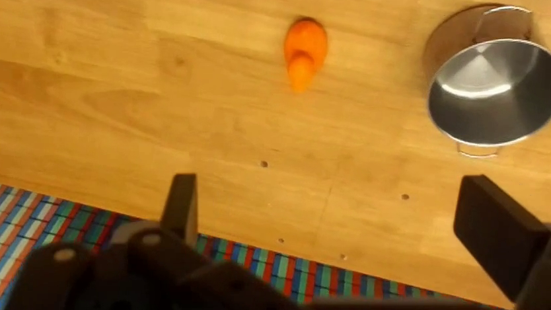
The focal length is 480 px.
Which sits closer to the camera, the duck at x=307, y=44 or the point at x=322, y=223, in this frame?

The duck at x=307, y=44 is closest.

